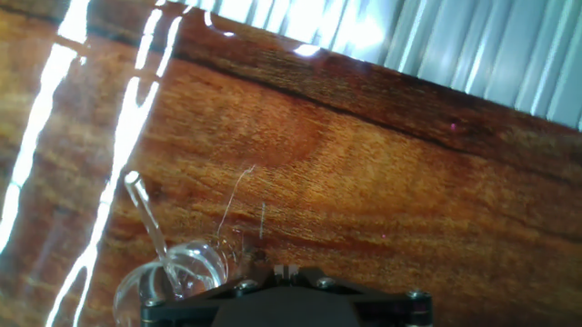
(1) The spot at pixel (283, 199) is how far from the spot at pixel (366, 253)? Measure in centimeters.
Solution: approx. 11.3 cm
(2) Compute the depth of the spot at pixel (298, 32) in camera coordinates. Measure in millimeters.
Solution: approx. 464 mm
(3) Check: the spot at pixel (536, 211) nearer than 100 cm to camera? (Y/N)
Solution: Y
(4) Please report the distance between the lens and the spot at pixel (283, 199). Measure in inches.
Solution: approx. 18.3 in
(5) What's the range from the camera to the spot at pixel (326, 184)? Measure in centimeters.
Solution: approx. 46.4 cm
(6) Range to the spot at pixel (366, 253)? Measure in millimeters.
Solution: approx. 465 mm
